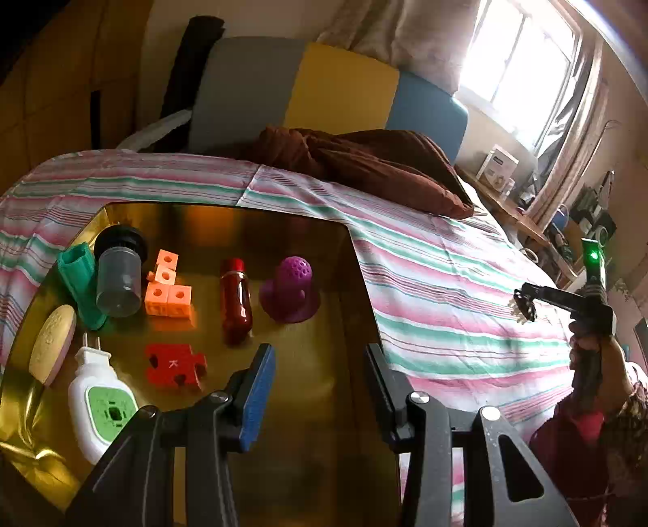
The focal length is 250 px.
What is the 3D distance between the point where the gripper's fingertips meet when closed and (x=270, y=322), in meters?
0.093

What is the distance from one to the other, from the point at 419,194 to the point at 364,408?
424mm

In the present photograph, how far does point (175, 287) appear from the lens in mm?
180

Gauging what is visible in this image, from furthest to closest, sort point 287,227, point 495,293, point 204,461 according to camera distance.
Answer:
point 495,293 > point 287,227 > point 204,461

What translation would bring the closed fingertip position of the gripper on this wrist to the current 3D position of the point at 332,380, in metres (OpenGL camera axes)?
(0.011, -0.044, -0.060)

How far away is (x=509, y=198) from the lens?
116.4cm

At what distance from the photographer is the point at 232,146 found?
809 mm

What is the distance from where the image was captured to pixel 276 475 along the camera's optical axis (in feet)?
0.436

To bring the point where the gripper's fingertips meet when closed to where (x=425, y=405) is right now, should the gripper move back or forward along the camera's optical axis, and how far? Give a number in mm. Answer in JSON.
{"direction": "back", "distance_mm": 60}

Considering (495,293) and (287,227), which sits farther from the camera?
(495,293)

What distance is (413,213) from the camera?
1.508ft

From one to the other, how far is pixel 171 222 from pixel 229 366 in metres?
0.159

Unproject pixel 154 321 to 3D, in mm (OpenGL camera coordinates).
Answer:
(-140, -33, -179)

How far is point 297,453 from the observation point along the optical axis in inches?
5.80

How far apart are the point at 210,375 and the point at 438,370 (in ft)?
0.694

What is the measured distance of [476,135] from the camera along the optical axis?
3.417ft

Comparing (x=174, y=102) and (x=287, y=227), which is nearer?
(x=287, y=227)

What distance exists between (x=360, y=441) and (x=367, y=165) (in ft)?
1.446

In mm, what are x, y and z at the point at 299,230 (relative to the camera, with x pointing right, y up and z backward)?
(-20, 53, -246)

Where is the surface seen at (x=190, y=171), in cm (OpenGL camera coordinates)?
(-21.8, 18.8, -35.1)

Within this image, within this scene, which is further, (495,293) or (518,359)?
(495,293)

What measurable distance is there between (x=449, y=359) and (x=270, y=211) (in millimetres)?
243

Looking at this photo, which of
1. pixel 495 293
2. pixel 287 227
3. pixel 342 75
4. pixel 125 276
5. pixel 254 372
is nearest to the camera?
pixel 254 372

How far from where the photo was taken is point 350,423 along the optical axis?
0.169 metres

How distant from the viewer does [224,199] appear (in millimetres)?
316

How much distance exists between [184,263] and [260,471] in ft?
0.659

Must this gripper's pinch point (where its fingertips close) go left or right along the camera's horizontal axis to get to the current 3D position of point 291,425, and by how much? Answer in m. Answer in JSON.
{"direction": "left", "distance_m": 0.020}
